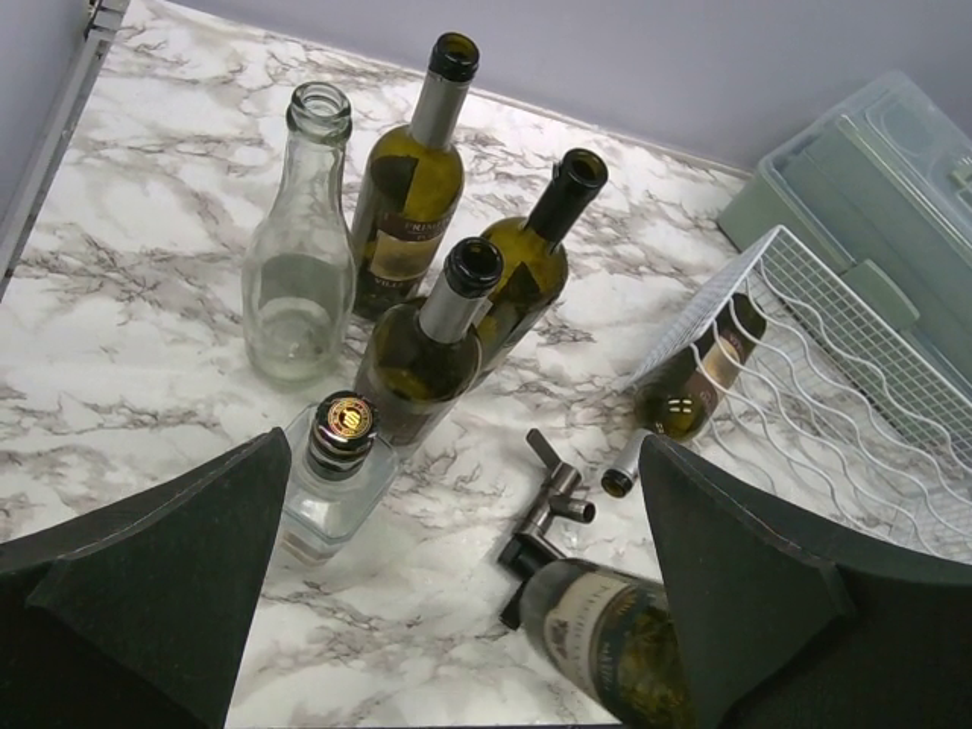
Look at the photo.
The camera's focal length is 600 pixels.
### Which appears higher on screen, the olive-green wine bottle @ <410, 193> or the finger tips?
the olive-green wine bottle @ <410, 193>

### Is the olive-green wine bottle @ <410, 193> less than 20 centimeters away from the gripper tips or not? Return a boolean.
false

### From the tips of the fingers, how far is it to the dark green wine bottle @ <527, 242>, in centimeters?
about 27.7 centimeters

